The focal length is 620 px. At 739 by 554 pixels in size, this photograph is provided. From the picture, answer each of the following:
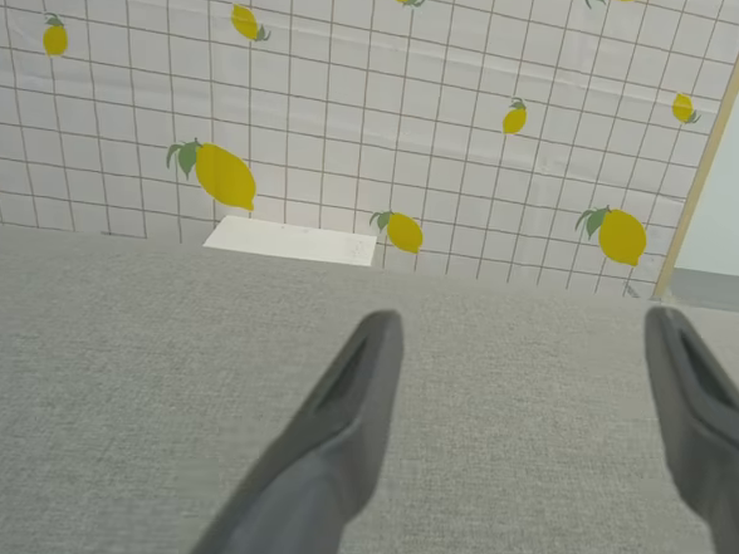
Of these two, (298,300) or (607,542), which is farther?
(298,300)

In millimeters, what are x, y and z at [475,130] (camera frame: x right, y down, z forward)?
(145, -206, 843)

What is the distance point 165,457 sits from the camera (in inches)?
10.22

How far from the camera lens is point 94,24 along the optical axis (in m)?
0.84

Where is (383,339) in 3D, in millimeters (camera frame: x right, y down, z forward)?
(2, 10, 102)

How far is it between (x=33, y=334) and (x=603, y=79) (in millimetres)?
721

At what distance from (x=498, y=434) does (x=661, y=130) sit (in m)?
0.70

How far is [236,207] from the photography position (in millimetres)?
944

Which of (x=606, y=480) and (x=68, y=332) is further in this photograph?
(x=68, y=332)

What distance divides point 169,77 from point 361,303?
606 mm

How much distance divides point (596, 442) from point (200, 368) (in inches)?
7.47

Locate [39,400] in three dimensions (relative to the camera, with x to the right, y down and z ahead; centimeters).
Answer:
(-13.7, 5.2, 28.8)

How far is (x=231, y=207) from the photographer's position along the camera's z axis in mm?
945

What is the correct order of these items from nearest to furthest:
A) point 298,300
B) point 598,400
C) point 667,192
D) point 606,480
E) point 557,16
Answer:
point 606,480, point 598,400, point 298,300, point 557,16, point 667,192

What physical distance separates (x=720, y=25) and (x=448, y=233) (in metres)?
0.47

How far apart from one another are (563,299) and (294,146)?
1.844 ft

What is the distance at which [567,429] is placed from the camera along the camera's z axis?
0.28 metres

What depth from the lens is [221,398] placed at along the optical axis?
0.954ft

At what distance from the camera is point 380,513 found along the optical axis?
238 mm

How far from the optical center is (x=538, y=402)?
298 mm

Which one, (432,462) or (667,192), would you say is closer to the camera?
(432,462)

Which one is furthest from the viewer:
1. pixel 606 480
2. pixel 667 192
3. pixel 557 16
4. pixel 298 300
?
pixel 667 192

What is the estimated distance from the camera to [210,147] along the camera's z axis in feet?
2.96
